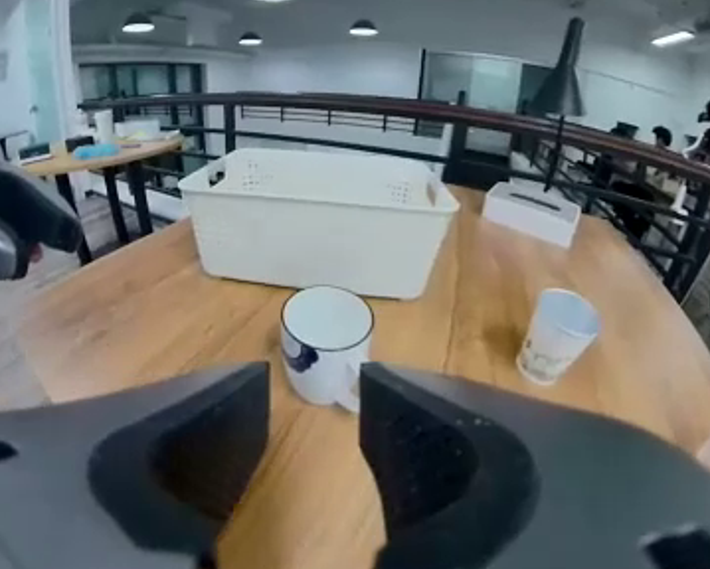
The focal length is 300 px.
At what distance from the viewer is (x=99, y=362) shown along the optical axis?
0.26 meters

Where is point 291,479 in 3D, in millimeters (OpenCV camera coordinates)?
(-46, 159, 226)

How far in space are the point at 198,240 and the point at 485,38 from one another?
6.58 m

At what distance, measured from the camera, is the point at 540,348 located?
301 mm

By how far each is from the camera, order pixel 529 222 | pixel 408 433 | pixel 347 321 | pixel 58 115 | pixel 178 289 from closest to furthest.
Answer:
1. pixel 408 433
2. pixel 347 321
3. pixel 178 289
4. pixel 529 222
5. pixel 58 115

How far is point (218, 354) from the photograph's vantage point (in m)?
0.31

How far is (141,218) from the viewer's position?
139.2cm

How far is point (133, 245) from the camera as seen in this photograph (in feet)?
1.44

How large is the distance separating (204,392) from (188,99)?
206.3 cm

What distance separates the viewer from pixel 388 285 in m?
0.40

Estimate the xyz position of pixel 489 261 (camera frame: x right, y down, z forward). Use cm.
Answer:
(24.6, -3.5, 53.5)

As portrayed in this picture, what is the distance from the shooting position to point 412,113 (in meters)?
1.12

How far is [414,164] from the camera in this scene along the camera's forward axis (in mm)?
523

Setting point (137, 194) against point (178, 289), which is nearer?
point (178, 289)

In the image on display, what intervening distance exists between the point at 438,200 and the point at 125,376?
43.6cm

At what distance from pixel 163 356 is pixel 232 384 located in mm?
267

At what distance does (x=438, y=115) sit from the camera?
42.68 inches

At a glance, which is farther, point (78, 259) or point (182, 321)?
point (78, 259)

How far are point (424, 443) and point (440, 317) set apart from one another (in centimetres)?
34.1

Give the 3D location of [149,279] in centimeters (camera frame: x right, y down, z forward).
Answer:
(-30.1, 0.5, 38.1)

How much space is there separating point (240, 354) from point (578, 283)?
0.56 meters

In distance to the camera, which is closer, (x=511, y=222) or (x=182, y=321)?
(x=182, y=321)

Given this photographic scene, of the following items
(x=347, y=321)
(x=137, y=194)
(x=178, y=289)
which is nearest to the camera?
(x=347, y=321)
